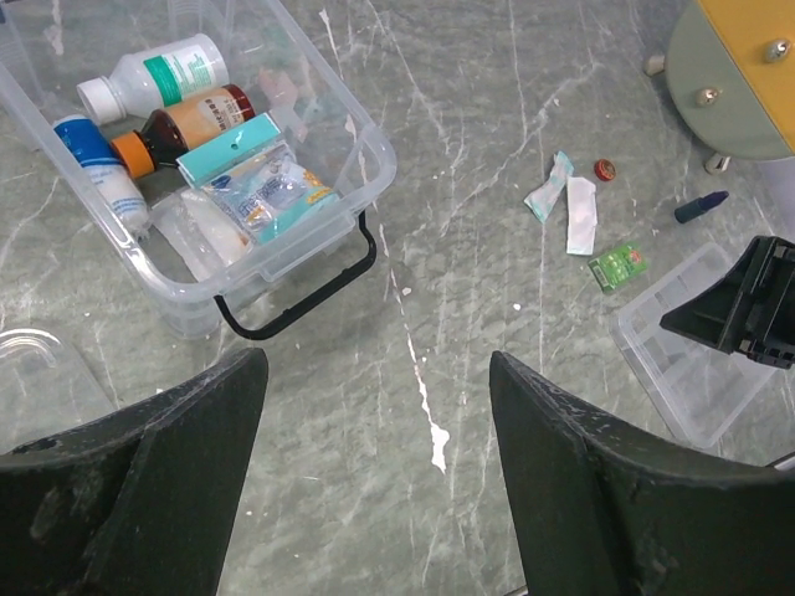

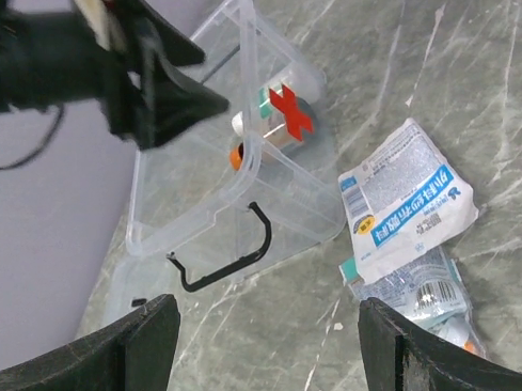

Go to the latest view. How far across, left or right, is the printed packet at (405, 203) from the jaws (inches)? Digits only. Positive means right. 3.6
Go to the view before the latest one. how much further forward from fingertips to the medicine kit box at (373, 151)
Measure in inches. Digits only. 7.3
